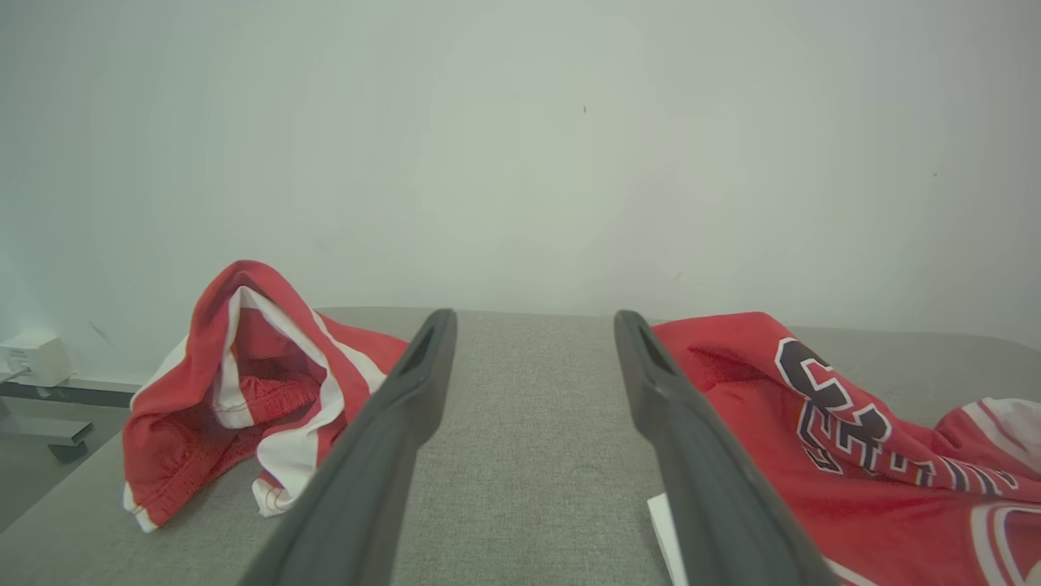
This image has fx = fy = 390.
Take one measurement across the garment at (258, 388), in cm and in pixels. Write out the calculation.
True size ≈ 14.0 cm
Edges: (174, 514), (311, 310)
Size in pixels = √((311 − 174)² + (514 − 310)²) = 246 px
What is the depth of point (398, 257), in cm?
65.1
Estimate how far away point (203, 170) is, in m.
0.600
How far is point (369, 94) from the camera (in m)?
0.560
